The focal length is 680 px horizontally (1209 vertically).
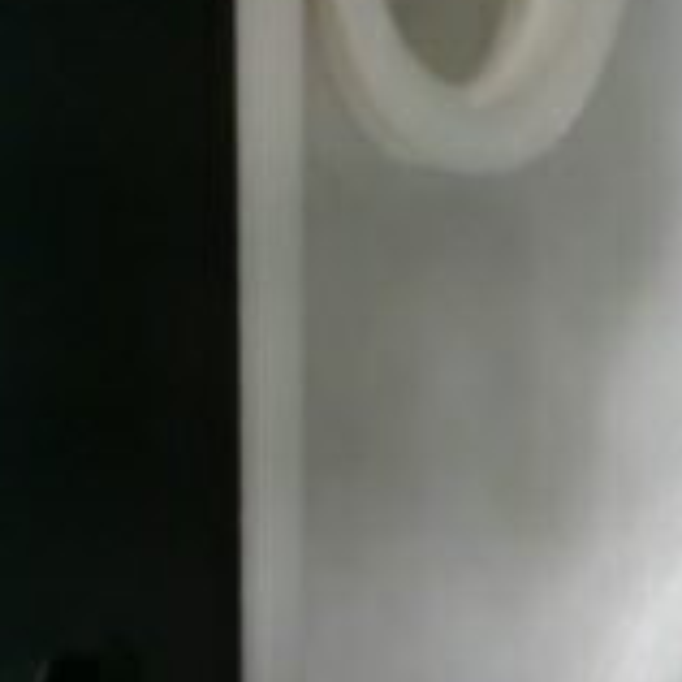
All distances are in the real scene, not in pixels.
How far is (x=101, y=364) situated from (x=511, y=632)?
6.4 cm

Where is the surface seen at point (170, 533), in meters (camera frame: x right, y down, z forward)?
(-0.025, 0.016, 0.101)

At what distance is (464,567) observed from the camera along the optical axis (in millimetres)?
103

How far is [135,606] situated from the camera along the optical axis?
0.10 meters

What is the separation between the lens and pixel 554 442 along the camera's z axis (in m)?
0.10

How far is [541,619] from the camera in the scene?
105mm

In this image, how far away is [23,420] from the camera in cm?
9.6

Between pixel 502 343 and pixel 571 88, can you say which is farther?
pixel 502 343

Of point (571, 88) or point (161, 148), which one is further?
point (161, 148)

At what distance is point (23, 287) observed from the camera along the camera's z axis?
98 mm

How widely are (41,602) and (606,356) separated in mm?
83

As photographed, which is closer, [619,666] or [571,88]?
[571,88]

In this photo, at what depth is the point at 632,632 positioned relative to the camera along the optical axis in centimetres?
10.7

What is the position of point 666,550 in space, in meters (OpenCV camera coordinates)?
(0.052, 0.019, 0.107)

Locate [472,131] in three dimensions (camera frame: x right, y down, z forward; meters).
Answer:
(0.015, -0.013, 0.075)

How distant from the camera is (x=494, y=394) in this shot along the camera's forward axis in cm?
10.1

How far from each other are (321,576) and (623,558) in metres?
0.05

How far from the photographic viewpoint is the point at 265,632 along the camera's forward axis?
0.10 metres

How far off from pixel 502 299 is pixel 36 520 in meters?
0.07

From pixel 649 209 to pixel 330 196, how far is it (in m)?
0.05
